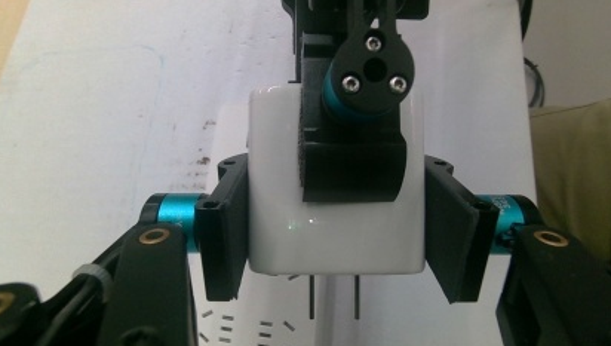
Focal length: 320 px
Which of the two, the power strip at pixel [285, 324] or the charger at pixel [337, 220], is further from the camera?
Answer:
The power strip.
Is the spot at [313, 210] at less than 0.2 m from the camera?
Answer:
Yes.
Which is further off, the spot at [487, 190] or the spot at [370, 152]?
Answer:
The spot at [487, 190].
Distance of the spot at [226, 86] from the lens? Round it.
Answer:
0.28 m.
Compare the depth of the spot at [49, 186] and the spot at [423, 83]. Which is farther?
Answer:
The spot at [49, 186].
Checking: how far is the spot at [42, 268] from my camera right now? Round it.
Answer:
0.27 m.
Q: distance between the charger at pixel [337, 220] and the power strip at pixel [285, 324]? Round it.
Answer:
0.13 m.
